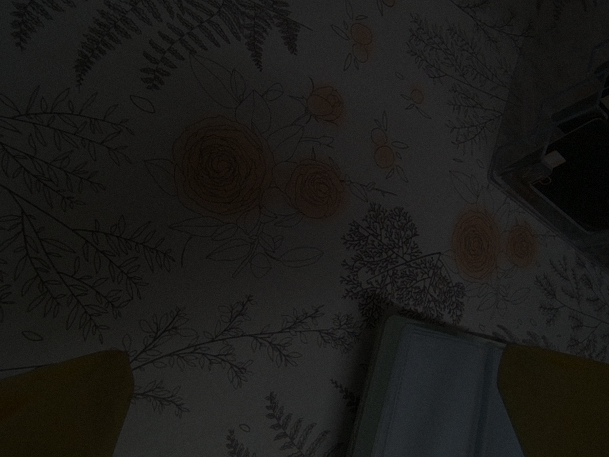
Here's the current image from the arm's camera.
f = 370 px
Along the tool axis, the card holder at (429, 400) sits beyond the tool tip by 5.3 centimetres.
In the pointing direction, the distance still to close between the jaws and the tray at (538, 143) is 14.7 centimetres.
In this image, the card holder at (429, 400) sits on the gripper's right.
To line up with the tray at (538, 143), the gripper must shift right.
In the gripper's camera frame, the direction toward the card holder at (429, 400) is down.
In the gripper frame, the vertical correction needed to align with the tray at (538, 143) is 2.3 centimetres up.
